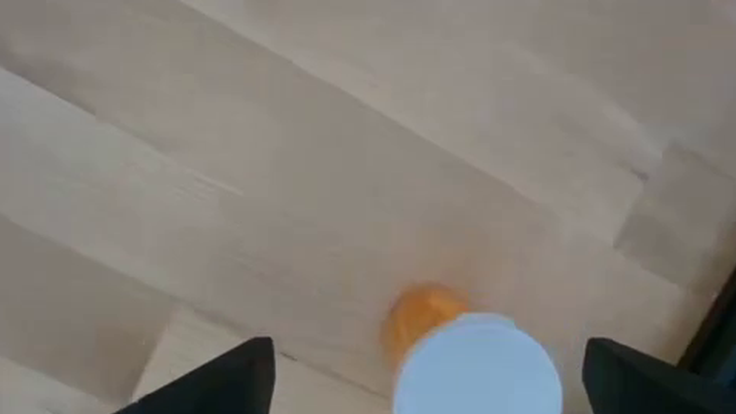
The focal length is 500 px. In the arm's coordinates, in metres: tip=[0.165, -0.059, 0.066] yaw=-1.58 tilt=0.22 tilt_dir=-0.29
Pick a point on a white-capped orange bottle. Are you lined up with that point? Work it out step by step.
White-capped orange bottle: pixel (473, 391)
Where the gripper would land: (426, 333)
Offset right in the picture: about 0.012 m
Offset up in the picture: about -0.017 m
Picture right, in the arm's axes = (cos(yaw), sin(yaw)) = (cos(-1.58), sin(-1.58)) = (-0.009, -1.000)
Picture up, in the arm's axes = (-sin(yaw), cos(yaw)) = (1.000, -0.009)
Move = offset right * picture right + offset up * picture up = 0.012 * (-0.009, -1.000) + (-0.017) * (1.000, -0.009) = (-0.017, -0.012) m
Goal = tip + move = (0.165, -0.059) + (-0.017, -0.012) = (0.148, -0.071) m
Distance to move = sqrt((-0.017)^2 + (-0.012)^2) = 0.021 m
Lined up (within 0.02 m)? 0.021 >= 0.02, so no
